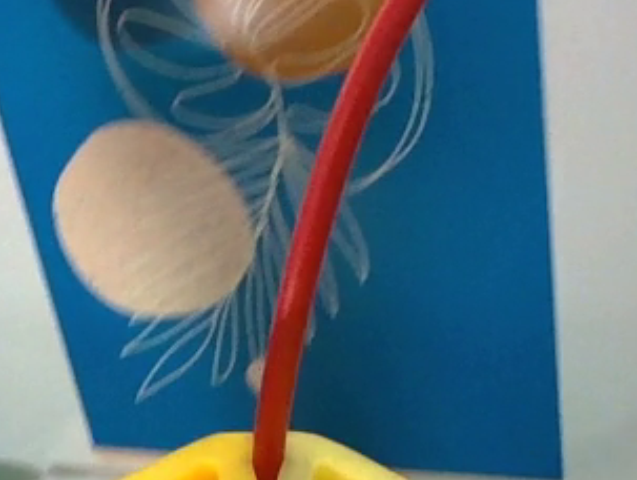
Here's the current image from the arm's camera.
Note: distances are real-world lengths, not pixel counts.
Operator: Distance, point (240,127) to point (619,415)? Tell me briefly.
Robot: About 34.5cm.
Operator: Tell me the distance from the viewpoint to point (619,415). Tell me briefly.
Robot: That's 62.3cm.
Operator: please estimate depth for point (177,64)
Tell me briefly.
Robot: Approximately 58.7cm.
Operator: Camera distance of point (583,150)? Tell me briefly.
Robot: Roughly 54.4cm from the viewpoint.
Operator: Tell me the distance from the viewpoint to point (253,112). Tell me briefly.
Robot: Around 58.9cm.
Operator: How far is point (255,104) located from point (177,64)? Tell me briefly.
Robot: Approximately 6.4cm.
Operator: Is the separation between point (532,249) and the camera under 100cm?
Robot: yep
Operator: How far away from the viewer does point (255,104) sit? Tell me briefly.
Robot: Its depth is about 58.5cm.
